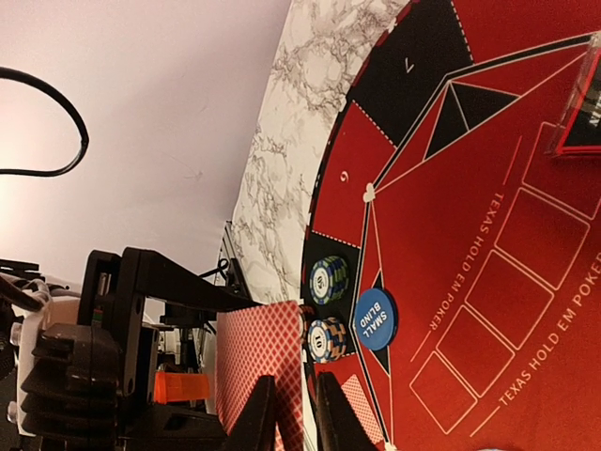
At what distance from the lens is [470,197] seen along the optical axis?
17.3 cm

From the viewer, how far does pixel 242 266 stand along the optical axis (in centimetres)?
57.7

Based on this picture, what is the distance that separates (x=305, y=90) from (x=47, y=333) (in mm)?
405

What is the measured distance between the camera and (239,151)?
652 millimetres

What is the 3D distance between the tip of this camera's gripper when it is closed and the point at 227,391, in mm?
62

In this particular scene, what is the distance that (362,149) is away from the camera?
277 millimetres

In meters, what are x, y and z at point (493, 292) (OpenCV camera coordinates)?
(0.109, 0.038, 0.151)

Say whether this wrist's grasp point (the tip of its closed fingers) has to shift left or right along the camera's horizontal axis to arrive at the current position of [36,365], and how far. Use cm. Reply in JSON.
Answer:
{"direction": "left", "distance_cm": 6.6}

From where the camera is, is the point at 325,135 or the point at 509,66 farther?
the point at 325,135

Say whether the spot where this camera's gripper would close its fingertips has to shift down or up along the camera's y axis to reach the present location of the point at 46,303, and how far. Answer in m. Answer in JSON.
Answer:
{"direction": "up", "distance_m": 0.025}

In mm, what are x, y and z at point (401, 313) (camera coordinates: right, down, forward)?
(77, 64, 215)

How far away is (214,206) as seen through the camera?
2.298 feet

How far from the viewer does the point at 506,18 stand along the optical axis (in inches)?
5.56

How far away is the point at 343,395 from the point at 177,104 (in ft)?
1.977

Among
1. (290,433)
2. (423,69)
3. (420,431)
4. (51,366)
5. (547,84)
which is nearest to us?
(51,366)

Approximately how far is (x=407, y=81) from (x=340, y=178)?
0.376ft

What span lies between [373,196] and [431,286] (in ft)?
0.306

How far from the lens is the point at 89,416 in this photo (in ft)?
0.178

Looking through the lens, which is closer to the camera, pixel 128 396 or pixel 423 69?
pixel 128 396

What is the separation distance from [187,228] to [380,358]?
578 millimetres

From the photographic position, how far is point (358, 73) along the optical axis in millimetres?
291

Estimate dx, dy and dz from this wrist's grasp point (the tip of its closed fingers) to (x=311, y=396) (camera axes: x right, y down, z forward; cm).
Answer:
(1.8, 13.1, 21.7)

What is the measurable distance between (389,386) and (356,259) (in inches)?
4.29

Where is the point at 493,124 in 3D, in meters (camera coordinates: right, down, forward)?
(0.116, -0.057, 0.158)

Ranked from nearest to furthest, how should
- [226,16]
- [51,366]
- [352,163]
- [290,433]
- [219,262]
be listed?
1. [51,366]
2. [290,433]
3. [352,163]
4. [226,16]
5. [219,262]

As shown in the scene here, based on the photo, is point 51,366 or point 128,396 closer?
point 51,366

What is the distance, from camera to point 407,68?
0.228 metres
